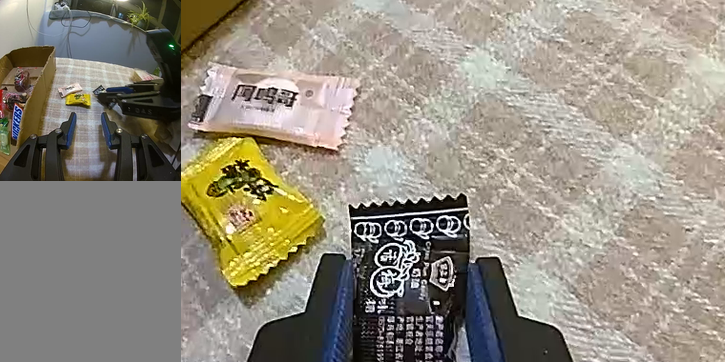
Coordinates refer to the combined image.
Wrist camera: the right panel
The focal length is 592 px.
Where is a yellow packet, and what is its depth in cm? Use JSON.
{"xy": [245, 209], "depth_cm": 14.1}
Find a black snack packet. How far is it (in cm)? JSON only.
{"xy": [410, 315], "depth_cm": 12.0}
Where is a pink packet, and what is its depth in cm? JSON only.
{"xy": [276, 105], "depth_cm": 16.2}
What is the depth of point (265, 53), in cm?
18.1
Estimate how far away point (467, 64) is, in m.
0.16
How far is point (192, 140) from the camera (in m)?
0.17
